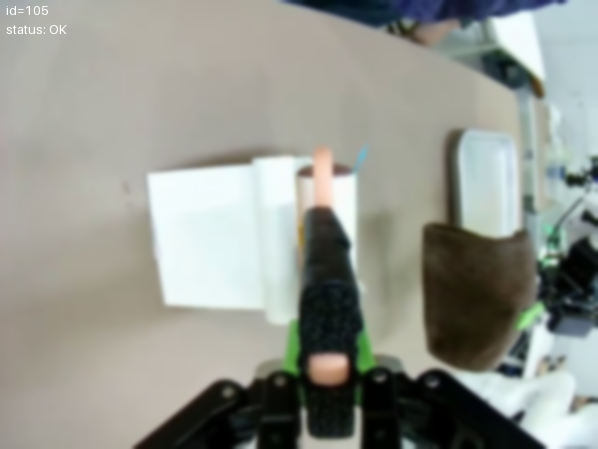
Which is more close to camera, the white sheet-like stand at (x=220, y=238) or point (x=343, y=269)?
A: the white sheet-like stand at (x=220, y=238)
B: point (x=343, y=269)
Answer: B
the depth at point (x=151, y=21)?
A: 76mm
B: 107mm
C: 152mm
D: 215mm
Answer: D
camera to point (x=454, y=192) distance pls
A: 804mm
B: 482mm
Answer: B
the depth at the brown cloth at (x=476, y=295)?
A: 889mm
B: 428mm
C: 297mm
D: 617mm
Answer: C
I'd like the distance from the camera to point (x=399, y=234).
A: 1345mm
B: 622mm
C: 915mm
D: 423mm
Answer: D
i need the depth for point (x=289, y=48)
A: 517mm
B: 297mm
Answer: B
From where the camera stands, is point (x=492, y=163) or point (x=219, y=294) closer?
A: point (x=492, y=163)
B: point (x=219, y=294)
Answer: B
